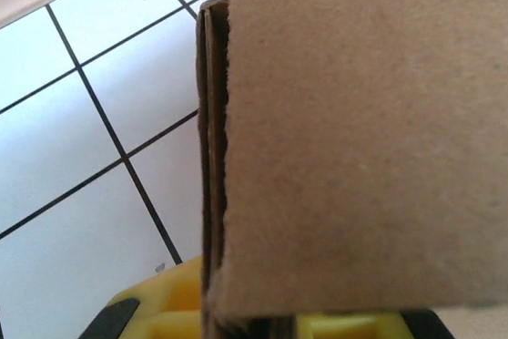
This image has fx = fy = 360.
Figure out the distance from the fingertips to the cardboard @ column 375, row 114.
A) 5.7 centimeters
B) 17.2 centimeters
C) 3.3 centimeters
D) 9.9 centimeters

A

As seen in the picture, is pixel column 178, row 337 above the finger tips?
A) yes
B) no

B

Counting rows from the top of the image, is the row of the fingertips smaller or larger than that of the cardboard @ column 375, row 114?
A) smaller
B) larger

B

